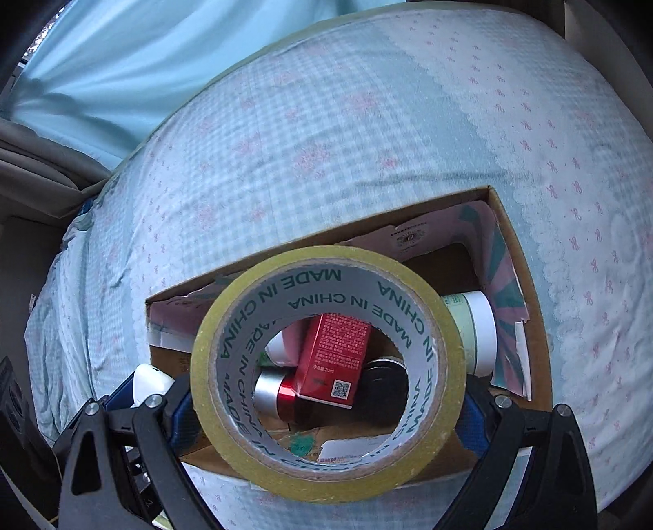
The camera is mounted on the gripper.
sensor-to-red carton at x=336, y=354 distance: 6.5 inches.
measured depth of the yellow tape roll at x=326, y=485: 2.0 inches.
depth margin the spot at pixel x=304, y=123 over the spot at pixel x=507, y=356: 5.2 inches.
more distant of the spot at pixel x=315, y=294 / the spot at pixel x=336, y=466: The spot at pixel x=315, y=294.
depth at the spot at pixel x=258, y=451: 2.3 inches.
